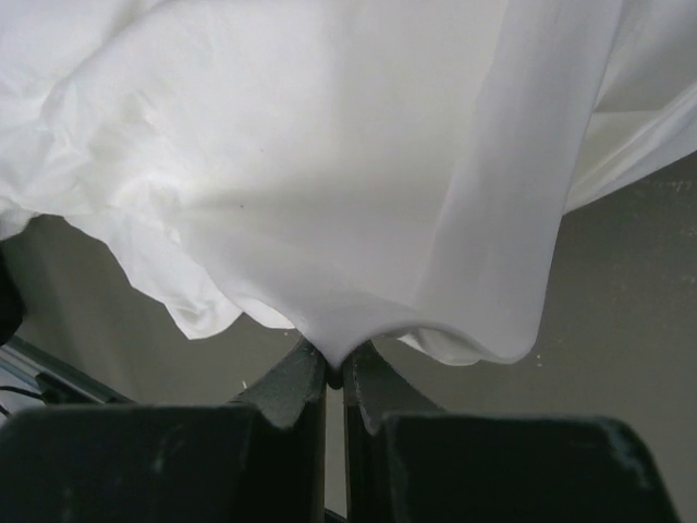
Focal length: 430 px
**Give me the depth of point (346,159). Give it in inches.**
approx. 8.3 inches

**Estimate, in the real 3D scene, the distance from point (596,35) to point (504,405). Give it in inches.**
approx. 7.4 inches

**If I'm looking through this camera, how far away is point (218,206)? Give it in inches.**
approx. 10.2 inches

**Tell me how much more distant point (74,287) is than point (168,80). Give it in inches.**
approx. 8.6 inches

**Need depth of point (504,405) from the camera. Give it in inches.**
approx. 9.6 inches

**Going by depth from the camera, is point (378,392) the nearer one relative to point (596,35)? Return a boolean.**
true

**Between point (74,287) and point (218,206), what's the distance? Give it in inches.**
approx. 11.1 inches

